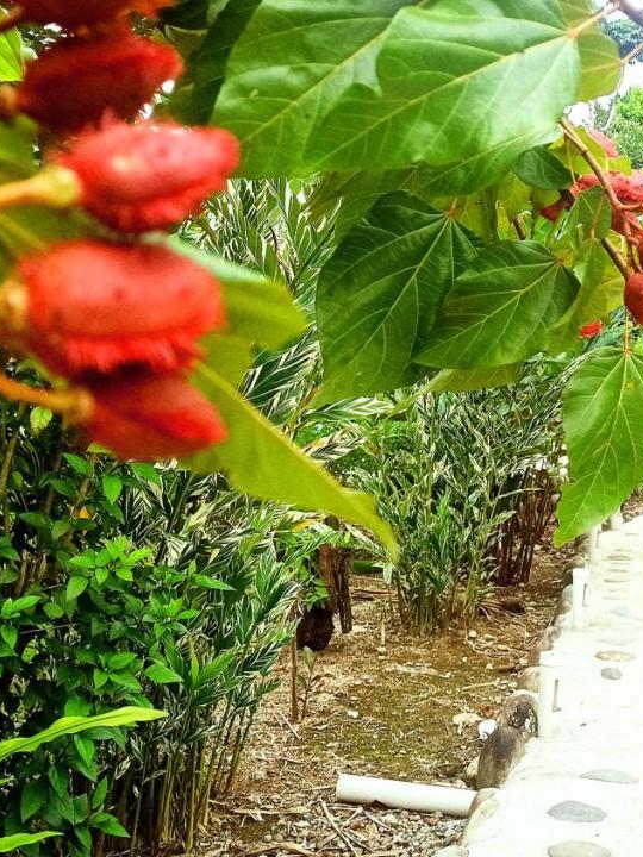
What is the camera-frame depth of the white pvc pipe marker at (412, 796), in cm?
263.7
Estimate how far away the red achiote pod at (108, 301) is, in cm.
16.0
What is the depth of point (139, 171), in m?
0.161
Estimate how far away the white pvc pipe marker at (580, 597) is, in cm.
407.4
